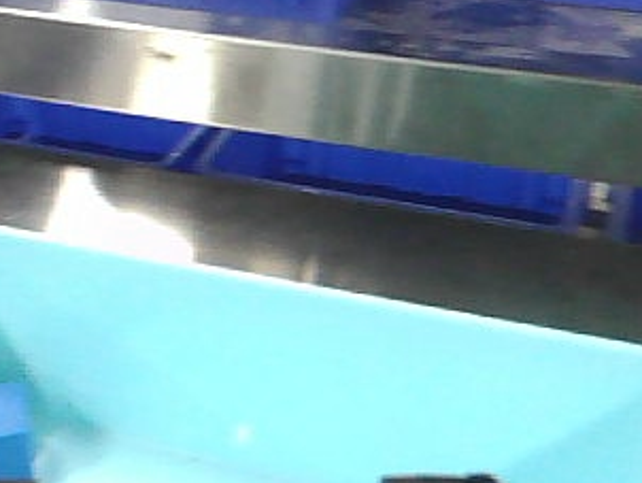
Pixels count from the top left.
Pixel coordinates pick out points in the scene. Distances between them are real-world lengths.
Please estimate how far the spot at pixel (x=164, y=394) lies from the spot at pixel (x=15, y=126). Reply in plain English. My estimate is 1012mm.
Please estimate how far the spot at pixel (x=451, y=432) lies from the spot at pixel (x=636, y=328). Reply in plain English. My estimate is 186mm.
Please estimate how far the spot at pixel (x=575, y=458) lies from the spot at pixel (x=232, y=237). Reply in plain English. My estimate is 278mm.
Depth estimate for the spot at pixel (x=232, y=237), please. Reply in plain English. The depth is 631mm.
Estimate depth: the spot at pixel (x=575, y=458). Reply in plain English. Roughly 411mm from the viewpoint.
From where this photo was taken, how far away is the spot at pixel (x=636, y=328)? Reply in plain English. Approximately 567mm.
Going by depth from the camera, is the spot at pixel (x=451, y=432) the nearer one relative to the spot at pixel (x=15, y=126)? yes
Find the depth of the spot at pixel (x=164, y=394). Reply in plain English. Approximately 451mm.
